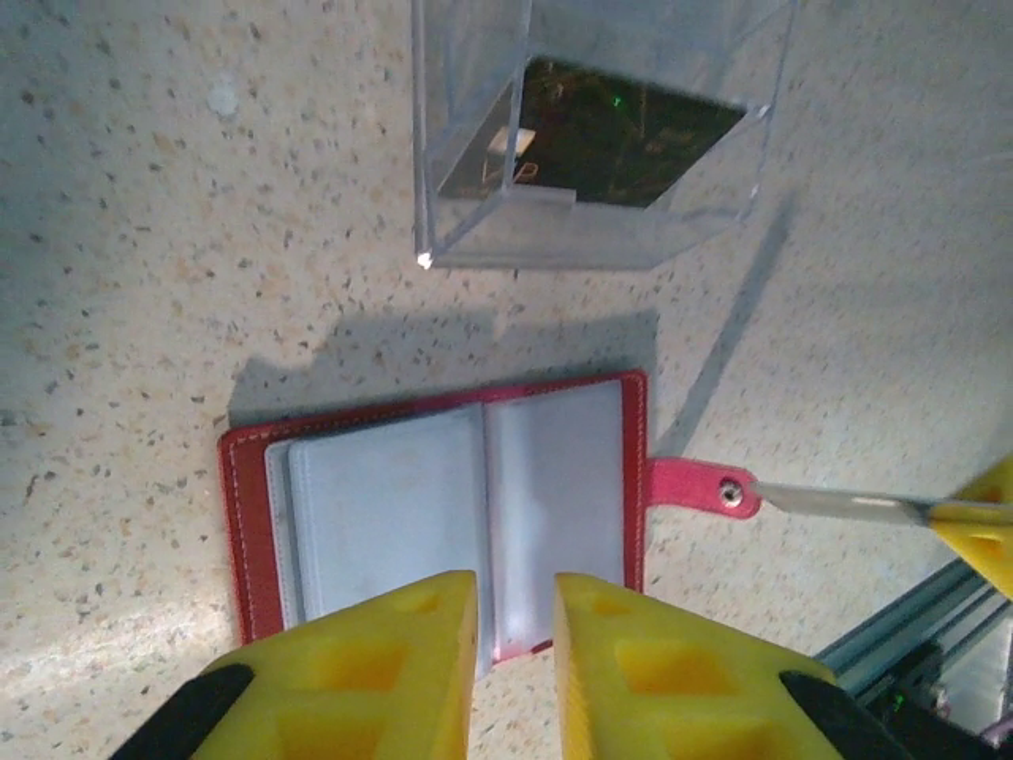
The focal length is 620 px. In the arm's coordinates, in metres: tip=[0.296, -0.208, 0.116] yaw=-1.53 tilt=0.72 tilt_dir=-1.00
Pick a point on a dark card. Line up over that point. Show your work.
Dark card: pixel (610, 135)
Spot straight below the gripper: (307, 466)
Error right in the picture ≈ 0.081 m
Error up in the picture ≈ 0.093 m
Picture right, in the arm's axes = (cos(yaw), sin(yaw)) = (cos(-1.53), sin(-1.53)) = (0.041, -0.999)
Picture up, in the arm's axes = (-sin(yaw), cos(yaw)) = (0.999, 0.041)
Move = error right · picture right + error up · picture up = 0.081 · (0.041, -0.999) + 0.093 · (0.999, 0.041) = (0.096, -0.077) m
New position = tip + move = (0.296, -0.208) + (0.096, -0.077) = (0.392, -0.285) m
Distance to move = √(0.096² + (-0.077)²) = 0.123 m
Lined up before the move (within 0.02 m)? 0.123 ≥ 0.02, so no
